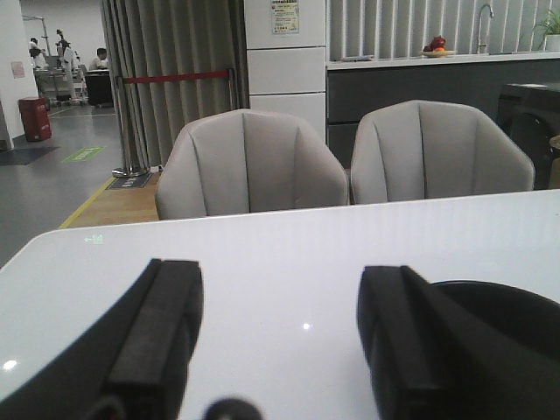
Point 219,115 is how far from the camera?

118 cm

Tell me the distance between point 184,339 and point 287,318.

47 cm

I'd like the distance from the camera to point 361,208.

90 cm

From this vantage point, how far off is point 233,269?

67 cm

